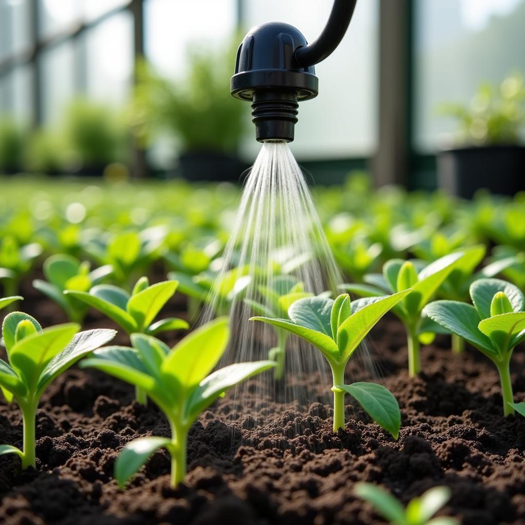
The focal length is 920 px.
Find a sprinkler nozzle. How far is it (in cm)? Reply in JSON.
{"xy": [272, 79], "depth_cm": 48.4}
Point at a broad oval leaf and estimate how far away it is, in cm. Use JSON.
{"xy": [221, 385], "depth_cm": 42.8}
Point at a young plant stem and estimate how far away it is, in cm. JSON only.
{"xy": [28, 433], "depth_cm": 47.5}
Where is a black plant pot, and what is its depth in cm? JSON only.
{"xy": [210, 166], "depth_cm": 301.5}
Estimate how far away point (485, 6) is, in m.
2.063
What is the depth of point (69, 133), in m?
4.568
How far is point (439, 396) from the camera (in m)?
0.582
